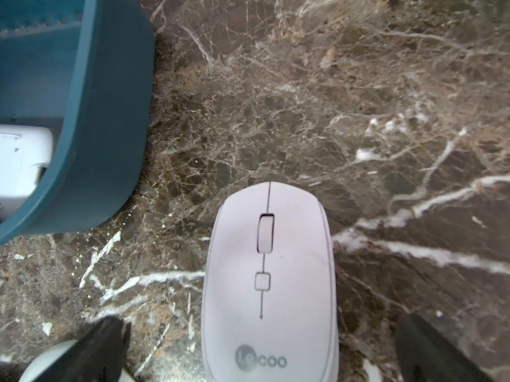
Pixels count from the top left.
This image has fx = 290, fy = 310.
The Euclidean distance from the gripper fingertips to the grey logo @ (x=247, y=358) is 25 millimetres.
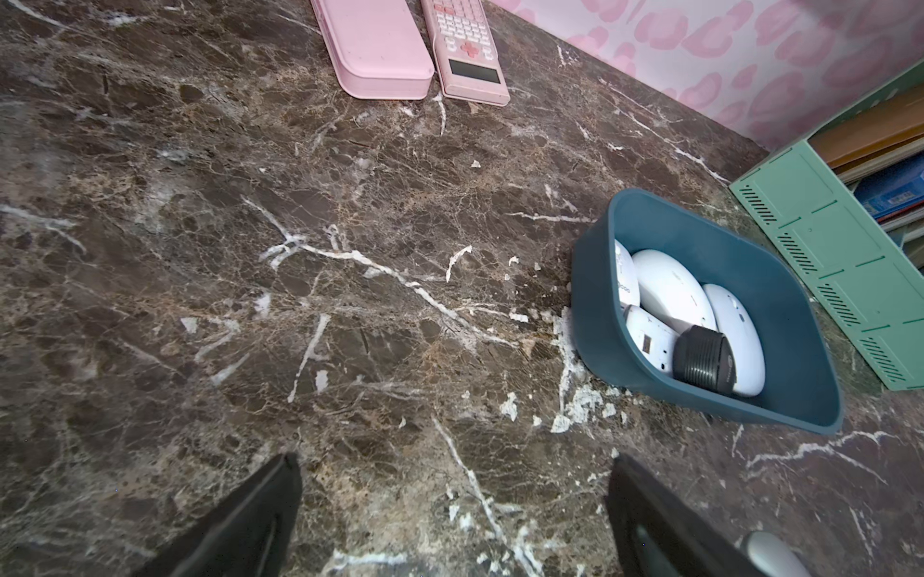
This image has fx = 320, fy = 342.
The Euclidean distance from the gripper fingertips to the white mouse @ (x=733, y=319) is 367 millimetres.
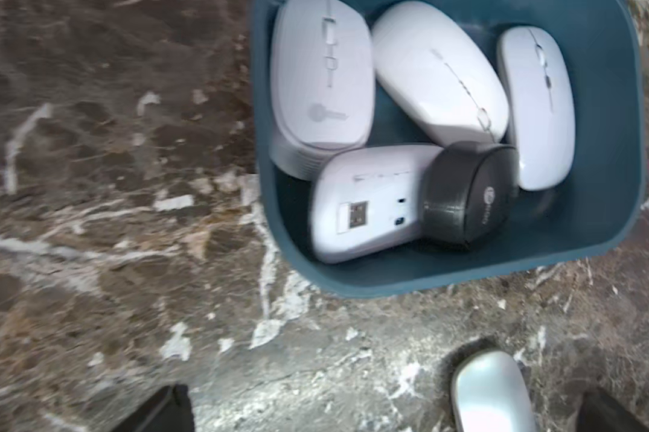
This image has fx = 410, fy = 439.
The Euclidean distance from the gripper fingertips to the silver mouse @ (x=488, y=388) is 205 millimetres.
